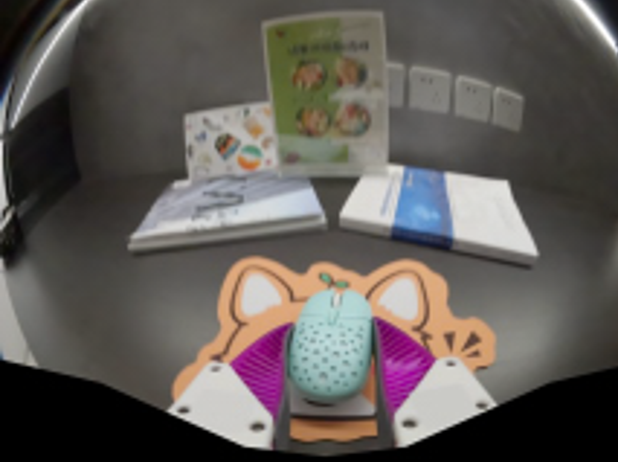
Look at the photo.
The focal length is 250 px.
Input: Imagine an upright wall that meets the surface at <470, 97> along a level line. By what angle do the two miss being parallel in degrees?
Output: ~0 degrees
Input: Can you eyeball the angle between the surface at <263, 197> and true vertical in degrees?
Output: ~89 degrees
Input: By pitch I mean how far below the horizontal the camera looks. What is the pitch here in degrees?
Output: ~34 degrees
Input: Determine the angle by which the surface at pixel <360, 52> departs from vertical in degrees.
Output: ~0 degrees
